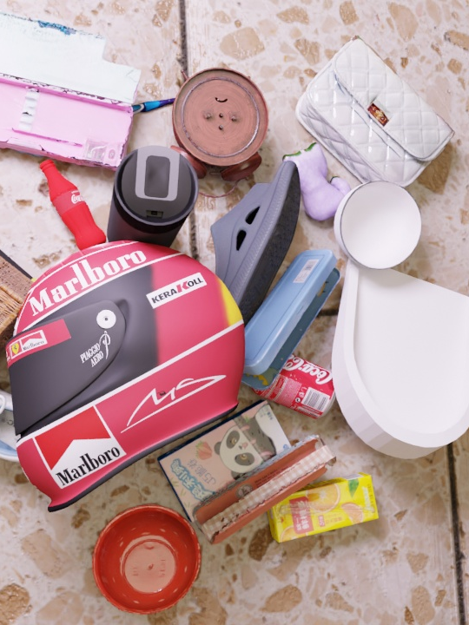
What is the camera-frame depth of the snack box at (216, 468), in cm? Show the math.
Edges: (173, 492), (283, 429)
Real span across the line of sight ≈ 15.6 cm
Span in the image = √((283 - 173)² + (492 - 429)²) = 127 px
Focal length ≈ 800 px
Depth = focal length × real span / span in the image = 800 × 15.6 / 127 = 98.3 cm
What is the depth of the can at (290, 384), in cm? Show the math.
Edges: (254, 388), (321, 416)
Real span across the line of sight ≈ 9.2 cm
Span in the image = √((321 - 254)² + (416 - 388)²) = 73 px
Depth = focal length × real span / span in the image = 800 × 9.2 / 73 = 100.8 cm
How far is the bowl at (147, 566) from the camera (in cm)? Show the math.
Edges: (148, 503), (148, 614)
Real span across the line of sight ≈ 13.1 cm
Span in the image = 614 - 503 = 111 px
Depth = focal length × real span / span in the image = 800 × 13.1 / 111 = 94.4 cm
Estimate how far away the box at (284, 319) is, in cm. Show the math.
Edges: (328, 249), (244, 383)
Real span across the line of sight ≈ 19.6 cm
Span in the image = √((328 - 244)² + (383 - 249)²) = 158 px
Depth = focal length × real span / span in the image = 800 × 19.6 / 158 = 99.2 cm
